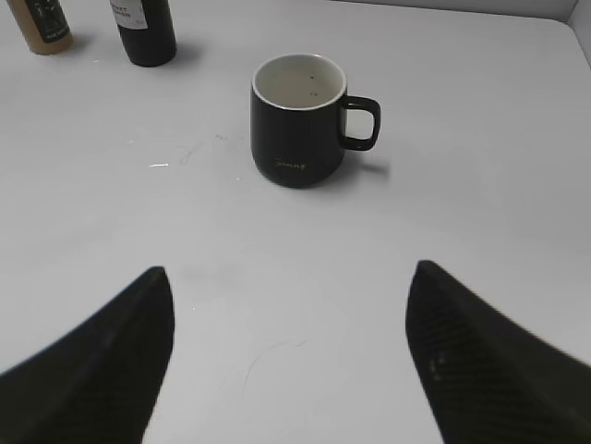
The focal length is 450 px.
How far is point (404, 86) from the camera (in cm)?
50.4
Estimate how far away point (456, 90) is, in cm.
50.0
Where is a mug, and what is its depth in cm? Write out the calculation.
Pixel: (308, 147)
Endpoints: (251, 120), (379, 120)
Span in pixels = 379 - 251 = 128 px
True span: about 10.7 cm
Depth = focal length * true span / span in pixels = 450 * 10.7 / 128 = 37.6 cm
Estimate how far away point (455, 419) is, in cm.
9.4
